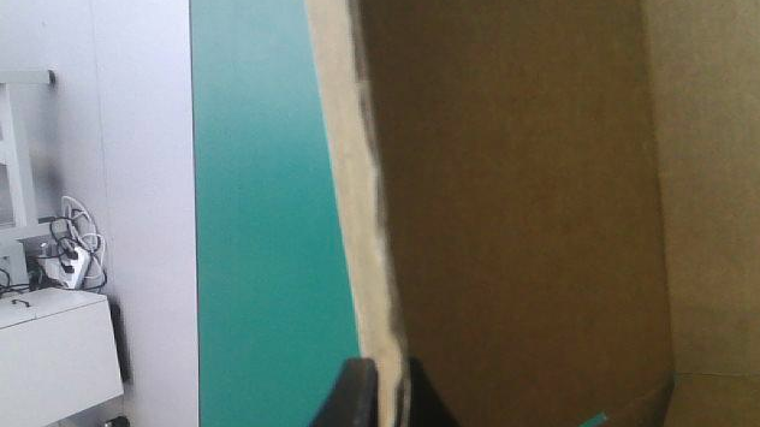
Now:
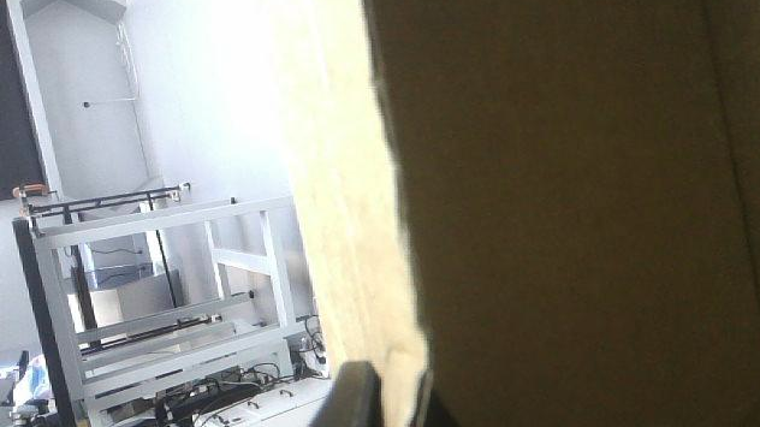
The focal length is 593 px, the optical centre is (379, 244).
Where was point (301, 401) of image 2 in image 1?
[41, 312]
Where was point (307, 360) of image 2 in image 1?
[47, 268]
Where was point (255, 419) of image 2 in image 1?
out of view
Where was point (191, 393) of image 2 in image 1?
out of view
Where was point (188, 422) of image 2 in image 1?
out of view
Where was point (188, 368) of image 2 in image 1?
out of view
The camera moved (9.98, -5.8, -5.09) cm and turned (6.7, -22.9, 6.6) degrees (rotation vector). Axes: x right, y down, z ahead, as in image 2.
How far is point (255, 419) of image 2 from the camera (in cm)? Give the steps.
In image 1: out of view, so can't triangulate
Depth by eye ~ 300.5 cm
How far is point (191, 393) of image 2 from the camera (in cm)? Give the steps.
In image 1: out of view, so can't triangulate
Depth by eye ~ 344.8 cm
